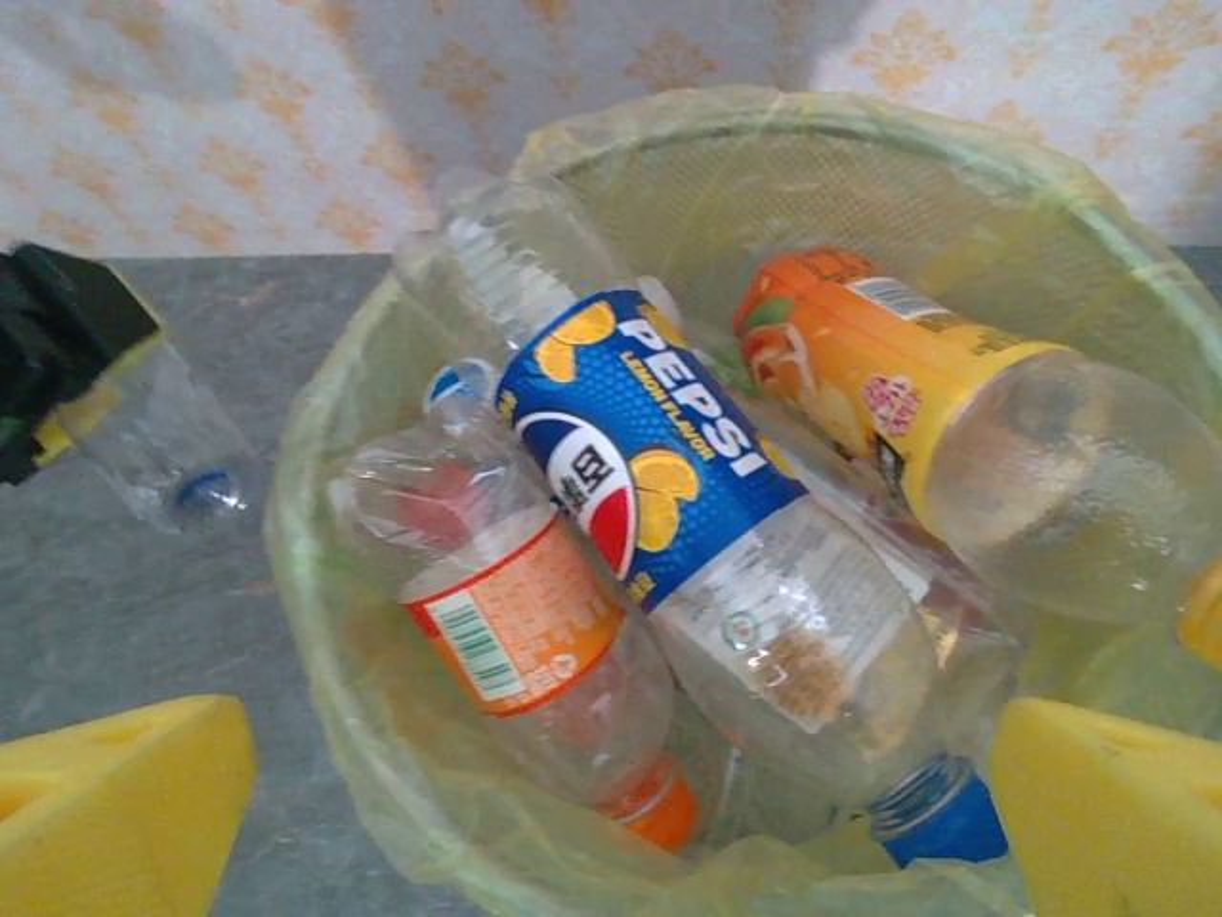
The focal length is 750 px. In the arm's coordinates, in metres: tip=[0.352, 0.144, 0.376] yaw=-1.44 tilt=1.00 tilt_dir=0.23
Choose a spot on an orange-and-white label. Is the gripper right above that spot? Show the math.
Orange-and-white label: pixel (524, 629)
Where the gripper would land: (699, 824)
Gap right in the picture ≈ -0.042 m
Gap up in the picture ≈ 0.045 m
Picture right, in the arm's axes = (cos(yaw), sin(yaw)) = (cos(-1.44), sin(-1.44)) = (0.130, -0.991)
Picture up, in the arm's axes = (-sin(yaw), cos(yaw)) = (0.991, 0.130)
Move = gap right × picture right + gap up × picture up = -0.042 × (0.130, -0.991) + 0.045 × (0.991, 0.130) = (0.039, 0.047) m
Target = tip + move = (0.352, 0.144) + (0.039, 0.047) = (0.391, 0.191) m
Length of the move = √(0.039² + 0.047²) = 0.061 m
Lined up (within 0.02 m)? 0.061 ≥ 0.02, so no
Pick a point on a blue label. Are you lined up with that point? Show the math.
Blue label: pixel (642, 447)
Where the gripper would land: (699, 824)
Gap right in the picture ≈ -0.004 m
Gap up in the picture ≈ 0.081 m
Picture right, in the arm's axes = (cos(yaw), sin(yaw)) = (cos(-1.44), sin(-1.44)) = (0.130, -0.991)
Picture up, in the arm's axes = (-sin(yaw), cos(yaw)) = (0.991, 0.130)
Move = gap right × picture right + gap up × picture up = -0.004 × (0.130, -0.991) + 0.081 × (0.991, 0.130) = (0.080, 0.014) m
Target = tip + move = (0.352, 0.144) + (0.080, 0.014) = (0.432, 0.158) m
Length of the move = √(0.080² + 0.014²) = 0.081 m
Lined up (within 0.02 m)? 0.081 ≥ 0.02, so no
